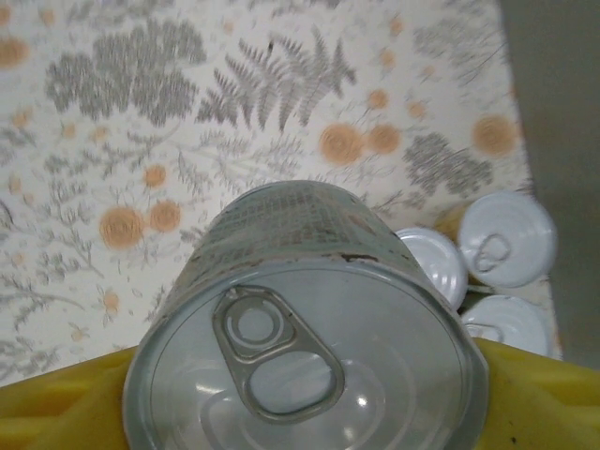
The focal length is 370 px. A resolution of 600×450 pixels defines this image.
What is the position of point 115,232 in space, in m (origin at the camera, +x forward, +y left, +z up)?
(0.332, 0.172, -0.006)

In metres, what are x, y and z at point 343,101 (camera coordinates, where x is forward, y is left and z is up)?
(0.349, -0.039, 0.118)

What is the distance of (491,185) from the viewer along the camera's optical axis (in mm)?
344

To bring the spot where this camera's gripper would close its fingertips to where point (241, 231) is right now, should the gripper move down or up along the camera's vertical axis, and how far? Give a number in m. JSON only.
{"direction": "up", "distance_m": 0.033}

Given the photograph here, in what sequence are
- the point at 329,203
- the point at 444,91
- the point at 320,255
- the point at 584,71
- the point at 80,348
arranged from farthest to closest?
the point at 444,91
the point at 80,348
the point at 584,71
the point at 329,203
the point at 320,255

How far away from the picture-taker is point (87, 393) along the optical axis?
6.8 cm

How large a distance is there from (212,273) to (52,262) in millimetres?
339

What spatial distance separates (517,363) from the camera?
7.5 centimetres

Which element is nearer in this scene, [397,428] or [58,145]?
[397,428]

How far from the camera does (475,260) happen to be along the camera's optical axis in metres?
0.276

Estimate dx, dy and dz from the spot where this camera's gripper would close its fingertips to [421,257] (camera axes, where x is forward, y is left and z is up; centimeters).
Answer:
(17.9, -8.7, 1.1)

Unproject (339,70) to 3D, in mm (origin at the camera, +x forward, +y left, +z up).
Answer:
(352, -35, 150)

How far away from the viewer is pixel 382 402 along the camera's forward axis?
3.02 inches

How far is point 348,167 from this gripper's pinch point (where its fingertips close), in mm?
267

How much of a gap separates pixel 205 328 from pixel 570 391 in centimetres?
7.2

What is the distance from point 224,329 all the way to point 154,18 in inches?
15.14

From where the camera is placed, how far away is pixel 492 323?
269 millimetres

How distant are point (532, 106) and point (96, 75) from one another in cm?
40.9

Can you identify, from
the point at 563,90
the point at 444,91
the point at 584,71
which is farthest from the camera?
the point at 444,91

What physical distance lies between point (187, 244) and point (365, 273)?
0.951ft

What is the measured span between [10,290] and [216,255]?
0.356m

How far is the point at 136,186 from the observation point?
337mm

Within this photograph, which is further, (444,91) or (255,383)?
(444,91)

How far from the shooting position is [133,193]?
33.6cm

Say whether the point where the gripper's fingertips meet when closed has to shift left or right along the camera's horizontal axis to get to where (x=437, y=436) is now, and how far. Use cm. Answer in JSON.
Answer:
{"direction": "right", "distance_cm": 2.7}

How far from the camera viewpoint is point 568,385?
71mm

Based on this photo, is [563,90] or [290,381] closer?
[290,381]
